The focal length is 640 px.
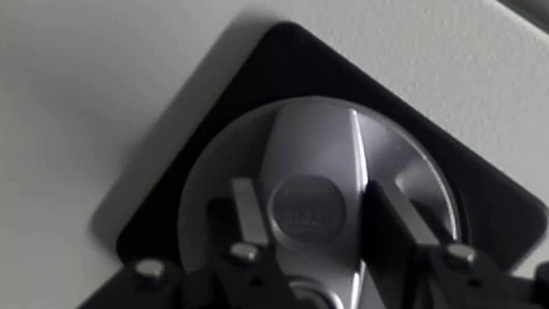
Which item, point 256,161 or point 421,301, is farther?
point 256,161

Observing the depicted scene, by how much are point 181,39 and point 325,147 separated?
0.055 meters

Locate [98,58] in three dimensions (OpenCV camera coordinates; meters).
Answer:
(-0.056, -0.030, 0.195)

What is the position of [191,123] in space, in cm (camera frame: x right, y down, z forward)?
(-2.5, -0.9, 19.2)

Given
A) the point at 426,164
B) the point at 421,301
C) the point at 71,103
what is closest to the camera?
the point at 421,301

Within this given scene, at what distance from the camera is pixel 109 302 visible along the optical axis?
0.355 feet

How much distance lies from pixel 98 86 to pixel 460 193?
0.363 ft

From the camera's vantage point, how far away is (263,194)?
0.179 meters

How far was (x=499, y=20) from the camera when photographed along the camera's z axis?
0.177 m

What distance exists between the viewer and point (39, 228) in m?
0.204

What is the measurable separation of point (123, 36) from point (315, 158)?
0.071 metres

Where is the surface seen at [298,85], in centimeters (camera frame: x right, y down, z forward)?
(0.6, -2.0, 18.2)

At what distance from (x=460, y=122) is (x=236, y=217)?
0.070 m

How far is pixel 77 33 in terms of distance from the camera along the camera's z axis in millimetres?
195

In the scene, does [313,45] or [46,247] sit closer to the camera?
[313,45]

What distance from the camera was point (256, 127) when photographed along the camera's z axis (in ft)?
0.599

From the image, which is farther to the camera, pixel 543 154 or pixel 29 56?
pixel 29 56

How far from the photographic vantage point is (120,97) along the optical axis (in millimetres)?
195

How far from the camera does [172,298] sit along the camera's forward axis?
11.4 centimetres

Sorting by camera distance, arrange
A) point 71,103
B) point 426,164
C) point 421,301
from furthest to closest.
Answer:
1. point 71,103
2. point 426,164
3. point 421,301

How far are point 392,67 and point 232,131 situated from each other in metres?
0.048

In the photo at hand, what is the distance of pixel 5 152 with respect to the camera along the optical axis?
0.668 ft

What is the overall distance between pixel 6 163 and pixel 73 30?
0.051m
